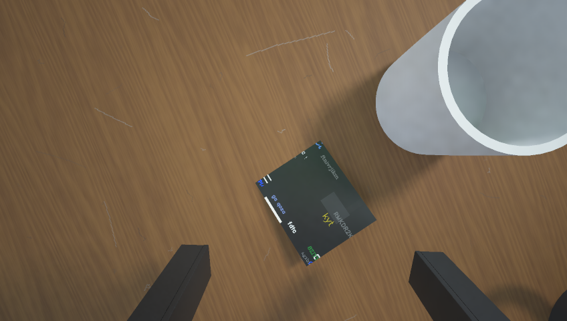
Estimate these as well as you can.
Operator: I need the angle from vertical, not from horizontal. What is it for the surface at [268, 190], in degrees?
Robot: About 78°
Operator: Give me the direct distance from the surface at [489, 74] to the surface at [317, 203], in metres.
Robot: About 0.117 meters
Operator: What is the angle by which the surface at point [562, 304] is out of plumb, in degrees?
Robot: About 0°
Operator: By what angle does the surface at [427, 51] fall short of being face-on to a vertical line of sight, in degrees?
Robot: About 90°
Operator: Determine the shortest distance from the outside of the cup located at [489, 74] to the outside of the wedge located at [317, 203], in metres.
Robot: About 0.035 meters
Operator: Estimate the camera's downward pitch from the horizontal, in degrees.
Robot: About 88°
